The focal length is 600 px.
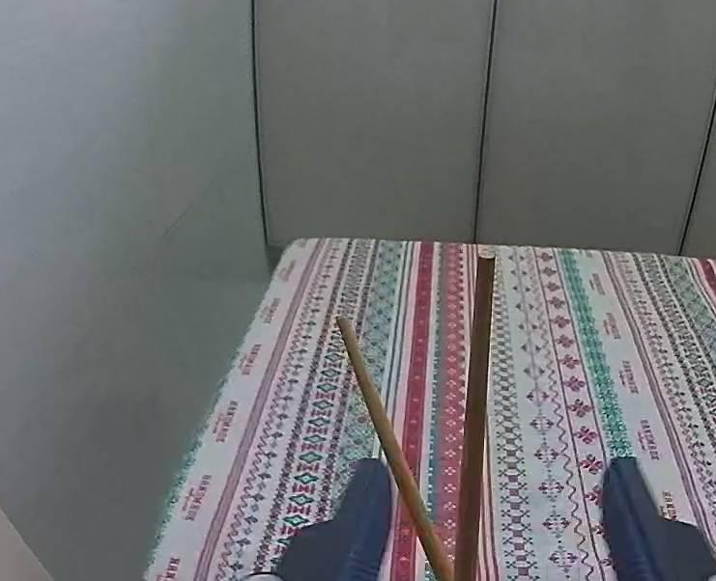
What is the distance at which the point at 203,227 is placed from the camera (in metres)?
0.862

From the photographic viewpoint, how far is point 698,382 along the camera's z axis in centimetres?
43.5

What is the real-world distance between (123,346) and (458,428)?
0.417m

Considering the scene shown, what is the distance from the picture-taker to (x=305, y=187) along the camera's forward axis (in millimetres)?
1095

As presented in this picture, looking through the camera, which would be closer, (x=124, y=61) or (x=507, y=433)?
(x=507, y=433)

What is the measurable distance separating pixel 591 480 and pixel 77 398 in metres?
0.484

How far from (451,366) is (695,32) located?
2.513 ft

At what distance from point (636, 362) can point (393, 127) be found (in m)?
0.664

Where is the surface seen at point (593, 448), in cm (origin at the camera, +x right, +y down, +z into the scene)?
(16.5, 11.4, 38.9)

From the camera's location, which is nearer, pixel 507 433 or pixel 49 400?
pixel 507 433

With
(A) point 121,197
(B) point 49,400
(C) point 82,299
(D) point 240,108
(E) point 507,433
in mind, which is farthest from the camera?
(D) point 240,108

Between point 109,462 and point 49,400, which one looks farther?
point 109,462

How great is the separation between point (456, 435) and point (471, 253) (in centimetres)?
26.0

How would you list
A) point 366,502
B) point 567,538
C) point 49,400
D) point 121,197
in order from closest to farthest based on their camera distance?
point 366,502
point 567,538
point 49,400
point 121,197

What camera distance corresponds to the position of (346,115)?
100.6 centimetres

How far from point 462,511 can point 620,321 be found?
1.350 feet

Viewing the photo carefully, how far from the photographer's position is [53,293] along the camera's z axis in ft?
1.674

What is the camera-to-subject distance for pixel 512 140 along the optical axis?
3.212 ft

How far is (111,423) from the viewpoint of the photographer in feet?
2.017

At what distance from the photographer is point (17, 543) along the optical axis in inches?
11.03

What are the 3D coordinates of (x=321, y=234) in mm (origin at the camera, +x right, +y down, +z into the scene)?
(-72, -108, 1141)

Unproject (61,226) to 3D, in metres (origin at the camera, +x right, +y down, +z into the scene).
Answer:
(-0.289, -0.063, 0.518)

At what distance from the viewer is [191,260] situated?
0.832 meters
